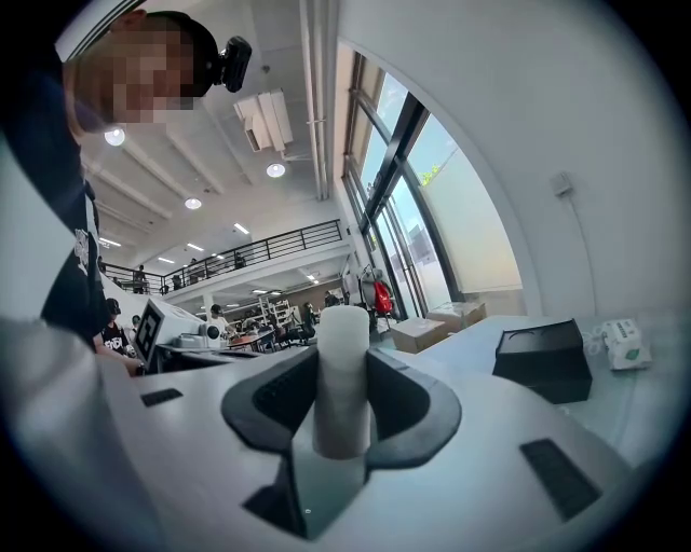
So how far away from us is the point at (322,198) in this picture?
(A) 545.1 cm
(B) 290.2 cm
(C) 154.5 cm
A
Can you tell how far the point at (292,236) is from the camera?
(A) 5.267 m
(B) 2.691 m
A
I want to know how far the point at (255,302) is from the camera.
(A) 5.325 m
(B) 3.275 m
A
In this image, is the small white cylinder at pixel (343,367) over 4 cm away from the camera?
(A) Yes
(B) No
A
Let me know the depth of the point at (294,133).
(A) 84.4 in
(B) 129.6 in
B
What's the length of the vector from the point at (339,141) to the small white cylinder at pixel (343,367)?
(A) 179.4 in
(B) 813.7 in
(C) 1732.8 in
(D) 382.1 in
A
